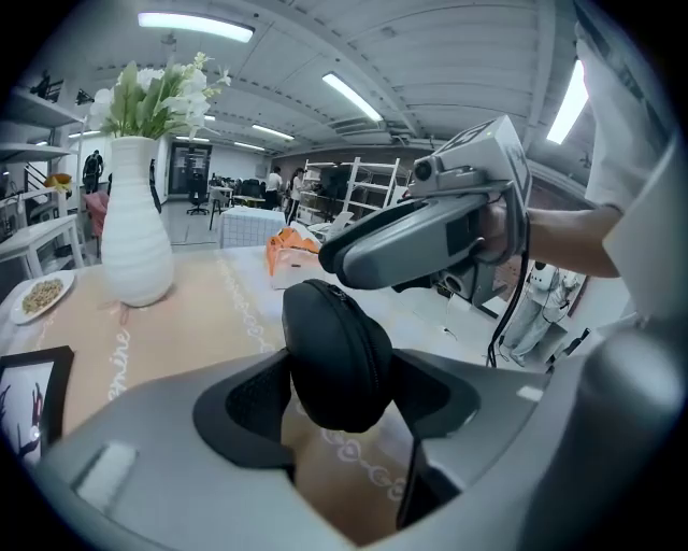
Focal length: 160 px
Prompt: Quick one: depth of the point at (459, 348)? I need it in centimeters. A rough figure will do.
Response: approx. 23 cm

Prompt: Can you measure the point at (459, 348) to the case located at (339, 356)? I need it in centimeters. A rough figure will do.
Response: approx. 26 cm

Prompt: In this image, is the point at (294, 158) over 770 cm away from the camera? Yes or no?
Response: no

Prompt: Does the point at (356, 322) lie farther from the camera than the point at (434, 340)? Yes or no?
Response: no

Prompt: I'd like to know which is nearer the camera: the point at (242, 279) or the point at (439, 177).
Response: the point at (439, 177)

